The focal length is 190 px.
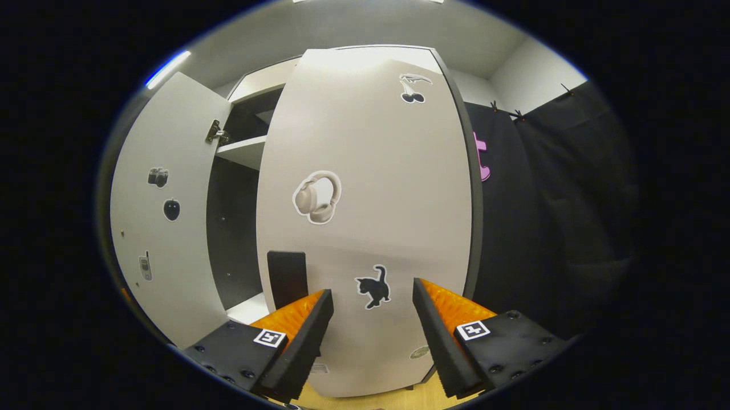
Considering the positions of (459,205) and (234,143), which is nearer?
(459,205)

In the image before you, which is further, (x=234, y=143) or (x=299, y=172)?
(x=234, y=143)

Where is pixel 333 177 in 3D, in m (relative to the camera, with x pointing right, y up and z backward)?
(-0.034, 0.039, -0.189)

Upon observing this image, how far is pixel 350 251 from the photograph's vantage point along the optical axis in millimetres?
185

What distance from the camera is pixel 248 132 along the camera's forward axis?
1.239ft

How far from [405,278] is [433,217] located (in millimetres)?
81

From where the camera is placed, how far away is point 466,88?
1.01 m

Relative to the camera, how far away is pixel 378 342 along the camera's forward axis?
0.591ft

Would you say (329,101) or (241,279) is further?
(241,279)

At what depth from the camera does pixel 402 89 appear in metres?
0.20

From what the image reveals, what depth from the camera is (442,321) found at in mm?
80

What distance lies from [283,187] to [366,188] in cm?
9.4

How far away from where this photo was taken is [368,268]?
0.605 feet

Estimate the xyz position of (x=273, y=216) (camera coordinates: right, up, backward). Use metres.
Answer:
(-0.104, -0.009, -0.186)

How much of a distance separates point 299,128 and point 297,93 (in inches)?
3.07

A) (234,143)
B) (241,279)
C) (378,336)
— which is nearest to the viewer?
(378,336)

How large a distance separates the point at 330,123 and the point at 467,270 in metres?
0.26

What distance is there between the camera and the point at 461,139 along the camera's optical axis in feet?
0.65

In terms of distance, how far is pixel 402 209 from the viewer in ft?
0.62

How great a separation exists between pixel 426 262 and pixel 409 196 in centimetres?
8.5

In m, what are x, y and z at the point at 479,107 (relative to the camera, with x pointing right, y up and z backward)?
(0.602, 0.618, -0.685)

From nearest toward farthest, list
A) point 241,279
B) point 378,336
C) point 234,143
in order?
point 378,336
point 234,143
point 241,279

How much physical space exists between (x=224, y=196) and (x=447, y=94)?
50.6 centimetres
